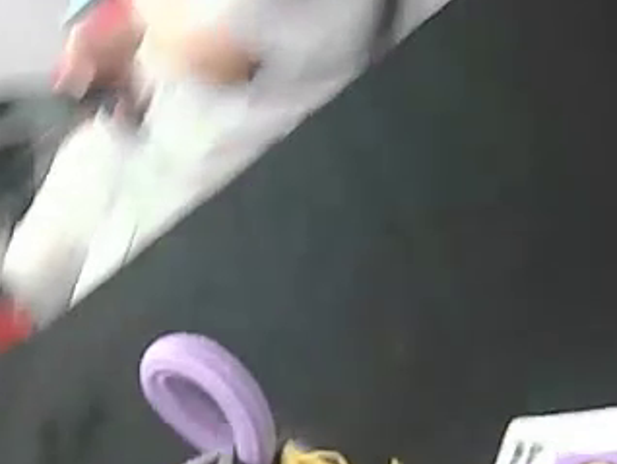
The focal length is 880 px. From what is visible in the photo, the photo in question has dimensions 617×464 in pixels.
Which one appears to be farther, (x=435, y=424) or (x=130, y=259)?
(x=130, y=259)

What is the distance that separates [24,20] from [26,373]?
2026mm

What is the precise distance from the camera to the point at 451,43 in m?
0.527

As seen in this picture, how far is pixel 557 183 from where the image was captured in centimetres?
43.0

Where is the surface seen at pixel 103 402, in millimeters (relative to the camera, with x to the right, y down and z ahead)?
(-139, 116, 593)

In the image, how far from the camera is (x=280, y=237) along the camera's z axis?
0.550 m

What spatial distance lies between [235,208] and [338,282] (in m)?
0.127

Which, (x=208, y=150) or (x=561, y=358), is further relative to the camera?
(x=208, y=150)

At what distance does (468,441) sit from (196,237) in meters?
0.276

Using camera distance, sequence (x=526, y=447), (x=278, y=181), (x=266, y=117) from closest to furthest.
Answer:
(x=526, y=447) < (x=278, y=181) < (x=266, y=117)

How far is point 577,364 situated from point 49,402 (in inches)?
15.95

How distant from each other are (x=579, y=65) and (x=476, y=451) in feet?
0.666

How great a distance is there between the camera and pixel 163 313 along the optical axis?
0.595 m

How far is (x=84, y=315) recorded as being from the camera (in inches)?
26.01

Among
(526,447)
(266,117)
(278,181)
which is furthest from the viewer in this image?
(266,117)

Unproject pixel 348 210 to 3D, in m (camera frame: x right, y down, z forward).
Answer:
(0.023, -0.013, 0.520)

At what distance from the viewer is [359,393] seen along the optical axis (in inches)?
17.77

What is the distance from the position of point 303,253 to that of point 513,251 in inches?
5.59

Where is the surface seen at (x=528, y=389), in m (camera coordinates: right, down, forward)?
(0.097, 0.070, 0.390)

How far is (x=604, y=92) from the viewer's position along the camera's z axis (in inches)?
17.22

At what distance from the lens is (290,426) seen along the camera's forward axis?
47.1 cm

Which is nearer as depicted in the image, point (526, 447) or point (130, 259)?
point (526, 447)

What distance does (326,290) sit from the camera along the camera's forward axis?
501 millimetres
